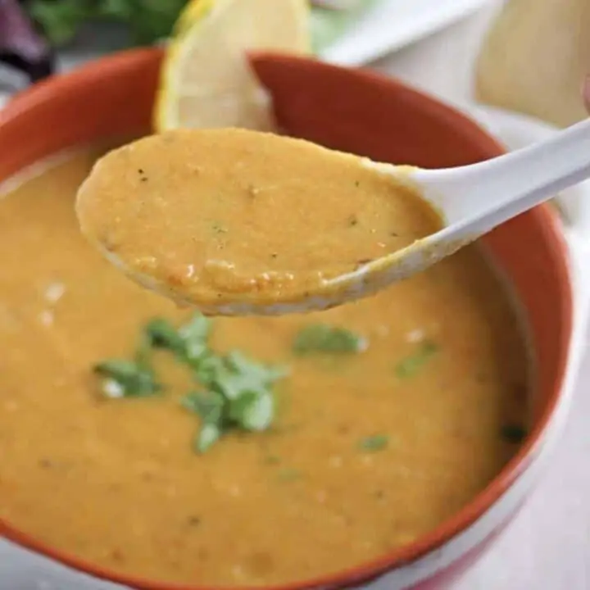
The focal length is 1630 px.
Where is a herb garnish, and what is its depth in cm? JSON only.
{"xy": [209, 369], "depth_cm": 35.6}
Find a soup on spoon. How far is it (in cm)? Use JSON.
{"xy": [246, 217], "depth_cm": 29.9}
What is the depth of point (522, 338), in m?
0.368
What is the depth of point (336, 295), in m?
0.293
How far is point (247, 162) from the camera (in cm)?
30.8
